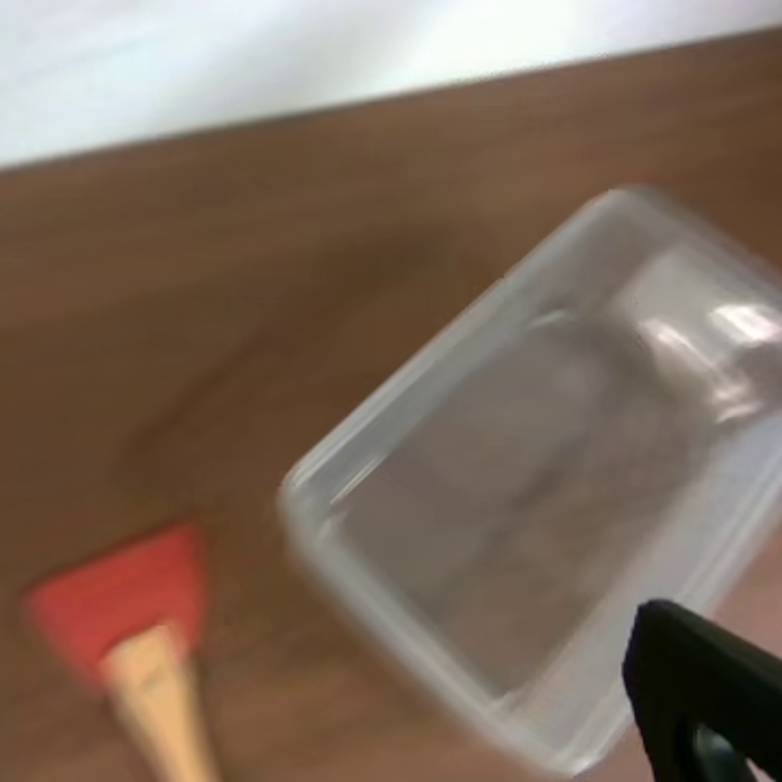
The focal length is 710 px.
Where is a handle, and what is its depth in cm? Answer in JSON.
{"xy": [148, 672], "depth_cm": 38.0}
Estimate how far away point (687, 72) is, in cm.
66.6
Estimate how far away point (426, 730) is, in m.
0.386
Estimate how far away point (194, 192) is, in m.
0.554
